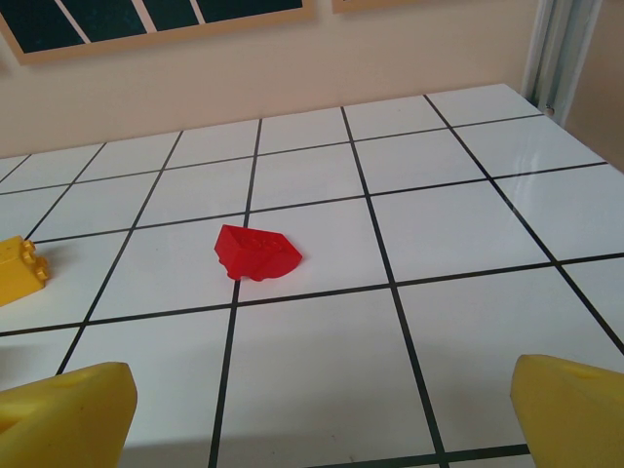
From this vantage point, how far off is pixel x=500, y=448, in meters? 0.160 m
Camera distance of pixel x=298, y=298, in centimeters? 24.0 cm
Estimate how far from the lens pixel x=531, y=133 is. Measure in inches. 14.2 in
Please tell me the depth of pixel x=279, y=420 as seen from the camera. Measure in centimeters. 18.3 cm
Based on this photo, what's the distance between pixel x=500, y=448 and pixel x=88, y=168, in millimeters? 459 mm
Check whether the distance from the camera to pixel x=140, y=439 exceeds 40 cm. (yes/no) no
